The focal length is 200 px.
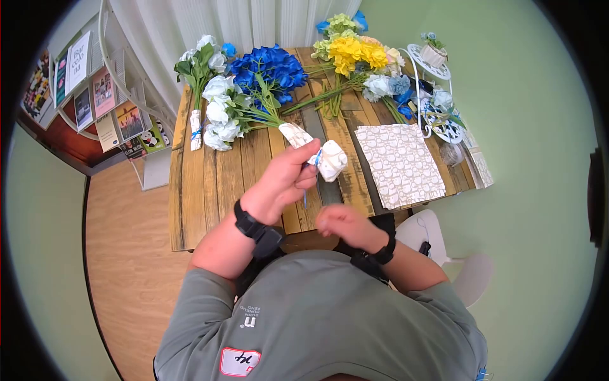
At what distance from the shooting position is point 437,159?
0.591 m

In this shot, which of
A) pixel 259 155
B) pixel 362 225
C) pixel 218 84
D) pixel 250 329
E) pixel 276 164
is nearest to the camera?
pixel 250 329

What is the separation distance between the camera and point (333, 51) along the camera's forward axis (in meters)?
0.531

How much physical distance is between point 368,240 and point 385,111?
20.00 inches

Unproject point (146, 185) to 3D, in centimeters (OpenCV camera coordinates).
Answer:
(-122.8, -9.4, 113.8)

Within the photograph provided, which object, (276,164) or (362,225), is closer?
(276,164)

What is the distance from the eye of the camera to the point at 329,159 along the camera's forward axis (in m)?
0.304

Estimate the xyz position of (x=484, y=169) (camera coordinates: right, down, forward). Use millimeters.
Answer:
(725, -112, 535)

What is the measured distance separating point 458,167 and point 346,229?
59.5 centimetres

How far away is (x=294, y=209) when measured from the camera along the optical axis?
1.642 ft

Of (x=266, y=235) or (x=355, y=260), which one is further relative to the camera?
(x=355, y=260)

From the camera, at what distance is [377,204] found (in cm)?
52.2

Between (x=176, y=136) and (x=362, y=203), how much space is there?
0.630 metres

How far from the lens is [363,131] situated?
581 millimetres

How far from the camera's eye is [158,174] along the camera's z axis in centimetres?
119.1

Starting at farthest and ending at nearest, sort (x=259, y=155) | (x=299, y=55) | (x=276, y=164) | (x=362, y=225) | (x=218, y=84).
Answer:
(x=299, y=55), (x=259, y=155), (x=218, y=84), (x=362, y=225), (x=276, y=164)

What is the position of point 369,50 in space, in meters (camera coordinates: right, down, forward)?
(0.203, -0.462, 0.462)

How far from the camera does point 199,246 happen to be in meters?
0.332

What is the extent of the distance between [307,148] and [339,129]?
0.309m

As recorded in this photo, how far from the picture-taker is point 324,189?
20.62 inches

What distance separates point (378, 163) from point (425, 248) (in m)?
0.551

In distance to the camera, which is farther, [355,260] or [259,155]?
[259,155]

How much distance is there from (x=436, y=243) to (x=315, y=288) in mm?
795
